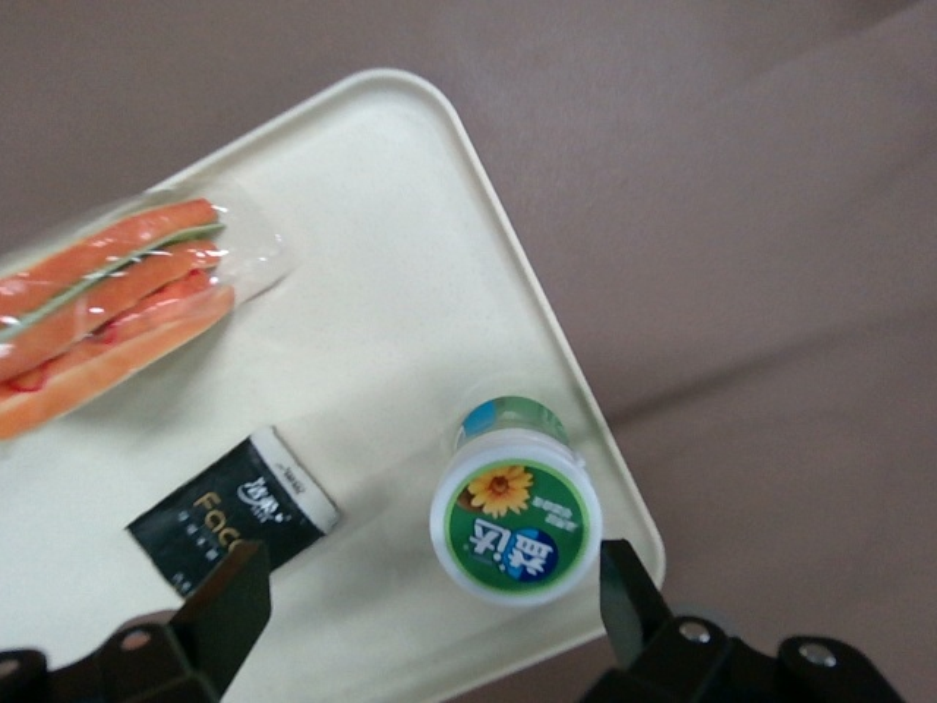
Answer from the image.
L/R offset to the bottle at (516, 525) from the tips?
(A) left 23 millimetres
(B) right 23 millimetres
B
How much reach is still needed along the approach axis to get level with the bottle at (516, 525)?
22 millimetres
